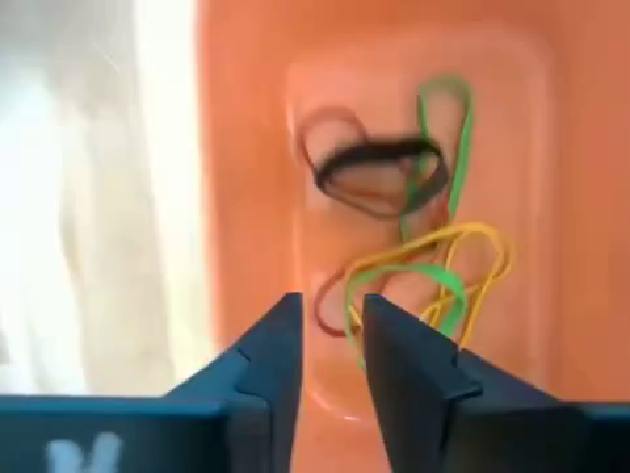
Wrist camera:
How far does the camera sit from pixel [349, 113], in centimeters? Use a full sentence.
The depth of pixel [349, 113] is 19.3 cm.

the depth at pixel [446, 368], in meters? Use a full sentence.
Pixel [446, 368] has a depth from the camera of 0.068 m.

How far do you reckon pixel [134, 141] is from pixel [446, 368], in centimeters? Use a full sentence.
Between pixel [134, 141] and pixel [446, 368], the distance is 18.8 cm.

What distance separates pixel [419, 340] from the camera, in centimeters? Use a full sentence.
Pixel [419, 340] sits 7.9 cm from the camera.

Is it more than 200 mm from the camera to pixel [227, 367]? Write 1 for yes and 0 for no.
0

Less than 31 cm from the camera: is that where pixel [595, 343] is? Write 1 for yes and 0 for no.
1

